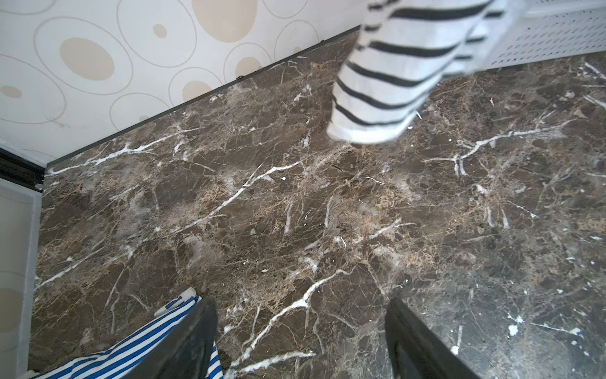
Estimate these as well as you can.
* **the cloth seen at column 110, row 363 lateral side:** left
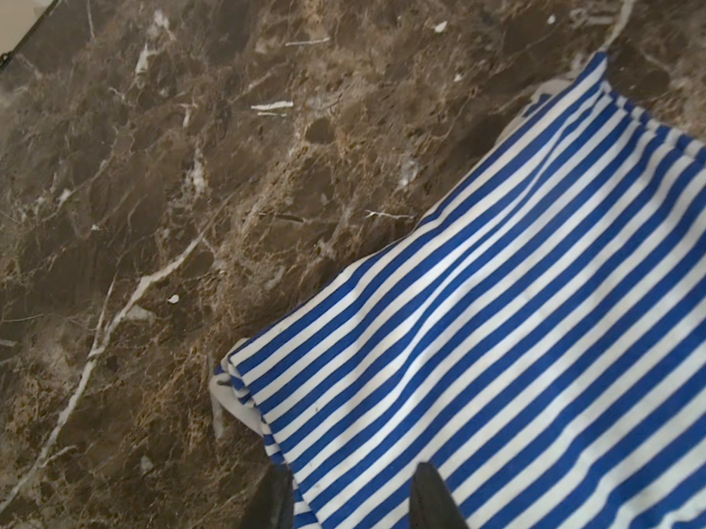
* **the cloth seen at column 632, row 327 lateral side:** right
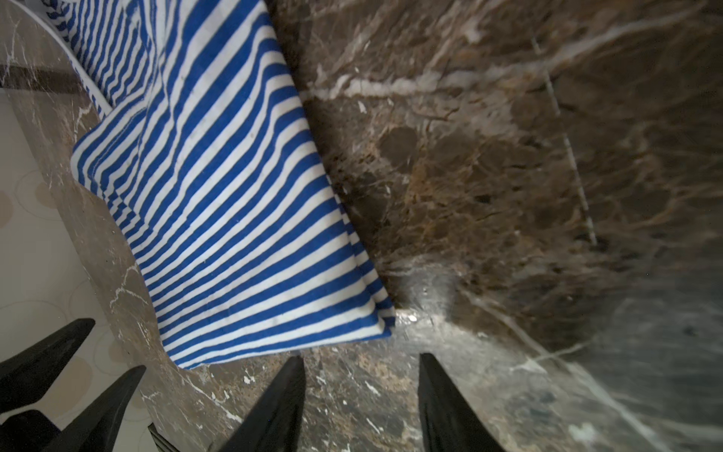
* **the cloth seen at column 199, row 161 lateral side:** left
